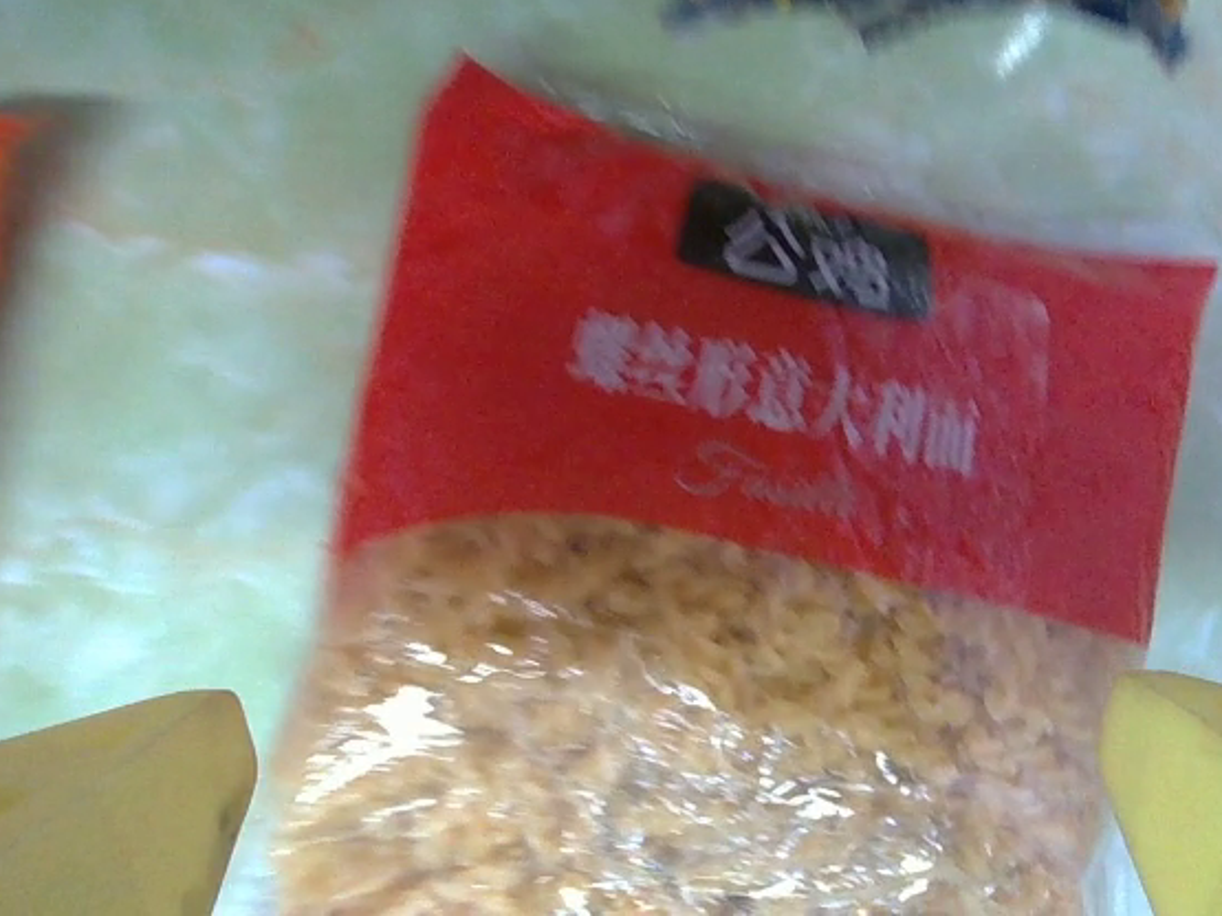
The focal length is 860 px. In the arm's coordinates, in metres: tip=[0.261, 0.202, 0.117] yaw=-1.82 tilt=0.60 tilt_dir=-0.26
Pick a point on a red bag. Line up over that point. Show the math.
Red bag: pixel (765, 432)
Going straight down, the gripper lands at: (674, 653)
Offset right in the picture ≈ 0.017 m
Offset up in the picture ≈ 0.038 m
Picture right, in the arm's axes = (cos(yaw), sin(yaw)) = (cos(-1.82), sin(-1.82)) = (-0.247, -0.969)
Picture up, in the arm's axes = (-sin(yaw), cos(yaw)) = (0.969, -0.247)
Move = offset right · picture right + offset up · picture up = 0.017 · (-0.247, -0.969) + 0.038 · (0.969, -0.247) = (0.033, -0.026) m
New position = tip + move = (0.261, 0.202) + (0.033, -0.026) = (0.294, 0.176) m
Length of the move = √(0.033² + (-0.026)²) = 0.042 m
Lined up before the move (within 0.02 m)? 0.042 ≥ 0.02, so no
